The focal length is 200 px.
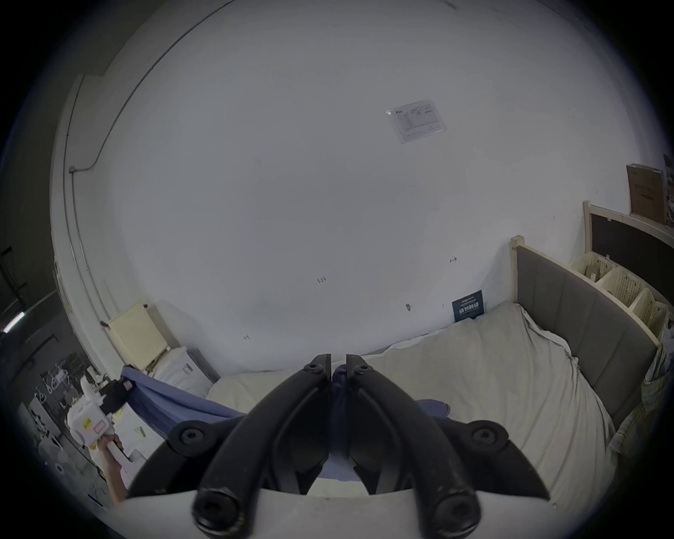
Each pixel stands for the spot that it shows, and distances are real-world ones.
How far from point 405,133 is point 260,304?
3.601 ft

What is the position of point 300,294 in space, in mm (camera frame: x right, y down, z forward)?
(-182, 124, 978)

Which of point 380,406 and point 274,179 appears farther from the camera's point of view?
point 274,179

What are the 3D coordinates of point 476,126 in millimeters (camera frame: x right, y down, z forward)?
(625, -641, 589)

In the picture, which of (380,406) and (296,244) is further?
(296,244)

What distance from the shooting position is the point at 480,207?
2.353 ft

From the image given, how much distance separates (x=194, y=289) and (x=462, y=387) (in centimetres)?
151.5

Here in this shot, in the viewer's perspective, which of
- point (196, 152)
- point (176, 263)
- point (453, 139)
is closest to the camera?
point (453, 139)

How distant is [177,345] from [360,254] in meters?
1.752

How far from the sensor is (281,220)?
0.864m

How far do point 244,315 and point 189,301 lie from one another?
0.488m

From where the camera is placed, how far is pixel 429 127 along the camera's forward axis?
0.640 meters

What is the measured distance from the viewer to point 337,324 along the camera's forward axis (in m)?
1.006

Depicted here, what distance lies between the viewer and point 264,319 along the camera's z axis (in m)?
1.071

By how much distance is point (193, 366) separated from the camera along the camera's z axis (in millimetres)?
1165

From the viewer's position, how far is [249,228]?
0.897 meters

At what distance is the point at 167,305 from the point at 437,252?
187.4cm

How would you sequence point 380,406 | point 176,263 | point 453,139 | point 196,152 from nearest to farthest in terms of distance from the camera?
point 380,406
point 453,139
point 196,152
point 176,263

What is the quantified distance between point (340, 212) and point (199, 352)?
5.142 ft

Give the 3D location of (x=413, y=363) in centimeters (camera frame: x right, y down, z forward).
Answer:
(33.7, 41.7, 78.1)

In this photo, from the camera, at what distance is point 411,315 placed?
0.935m

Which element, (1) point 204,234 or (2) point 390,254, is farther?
(1) point 204,234

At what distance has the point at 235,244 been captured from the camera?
3.072 feet
